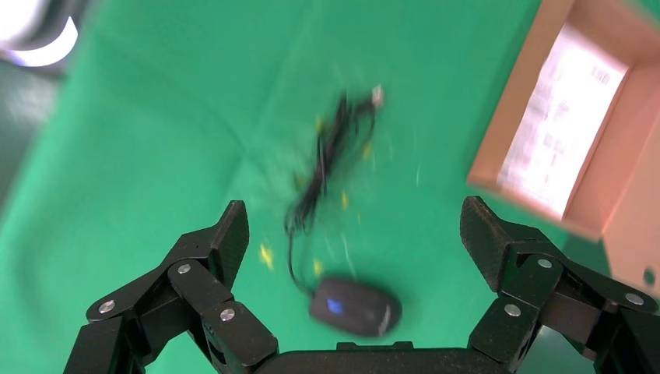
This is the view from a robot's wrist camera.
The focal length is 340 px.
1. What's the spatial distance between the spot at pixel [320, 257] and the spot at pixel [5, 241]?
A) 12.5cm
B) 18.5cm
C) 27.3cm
C
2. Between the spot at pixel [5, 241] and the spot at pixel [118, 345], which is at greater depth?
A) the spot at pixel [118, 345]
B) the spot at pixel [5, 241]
B
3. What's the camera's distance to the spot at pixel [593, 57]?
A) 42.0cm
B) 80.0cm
A
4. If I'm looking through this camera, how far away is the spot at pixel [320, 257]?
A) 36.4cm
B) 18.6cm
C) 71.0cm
A
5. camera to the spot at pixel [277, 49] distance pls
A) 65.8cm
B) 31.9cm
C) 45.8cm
B
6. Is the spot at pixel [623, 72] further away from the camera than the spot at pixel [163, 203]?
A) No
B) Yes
B
